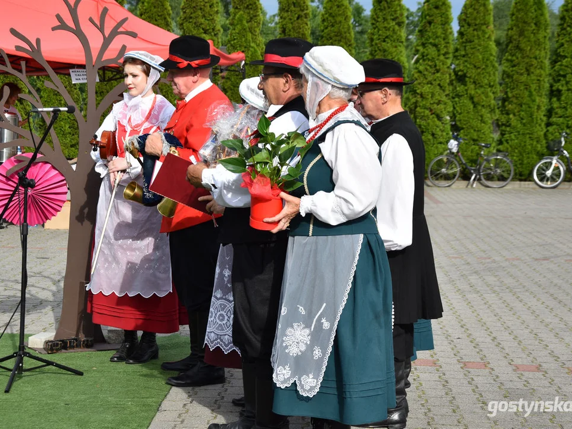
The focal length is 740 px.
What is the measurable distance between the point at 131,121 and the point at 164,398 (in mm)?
1796

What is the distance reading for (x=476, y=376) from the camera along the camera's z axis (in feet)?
15.6

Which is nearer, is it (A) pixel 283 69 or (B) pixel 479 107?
(A) pixel 283 69

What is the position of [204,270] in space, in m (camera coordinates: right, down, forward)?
(-0.49, 0.34, 4.45)

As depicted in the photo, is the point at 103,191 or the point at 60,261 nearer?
the point at 103,191

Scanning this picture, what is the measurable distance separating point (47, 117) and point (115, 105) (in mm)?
449

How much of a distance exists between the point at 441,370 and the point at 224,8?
49536 millimetres

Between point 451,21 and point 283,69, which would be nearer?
point 283,69

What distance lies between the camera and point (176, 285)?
15.2 feet

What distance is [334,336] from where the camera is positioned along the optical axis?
3.06 metres

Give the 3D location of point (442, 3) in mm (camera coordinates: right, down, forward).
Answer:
(4193, -5647, 19823)

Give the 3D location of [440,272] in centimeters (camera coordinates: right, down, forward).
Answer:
(178, 67, 854)

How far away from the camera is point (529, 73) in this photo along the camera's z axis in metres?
19.8

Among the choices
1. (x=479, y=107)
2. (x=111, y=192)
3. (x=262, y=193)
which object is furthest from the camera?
(x=479, y=107)

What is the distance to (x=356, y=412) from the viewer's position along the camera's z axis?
3.00m

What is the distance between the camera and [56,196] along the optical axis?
487cm

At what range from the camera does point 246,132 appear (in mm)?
3543

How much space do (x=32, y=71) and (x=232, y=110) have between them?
27.6ft

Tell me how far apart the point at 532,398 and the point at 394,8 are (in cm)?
1754

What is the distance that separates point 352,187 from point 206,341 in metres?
1.44

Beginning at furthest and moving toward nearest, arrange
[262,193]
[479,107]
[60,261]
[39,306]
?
1. [479,107]
2. [60,261]
3. [39,306]
4. [262,193]

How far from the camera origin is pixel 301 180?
10.3 ft

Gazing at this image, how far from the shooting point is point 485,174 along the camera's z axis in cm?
1948
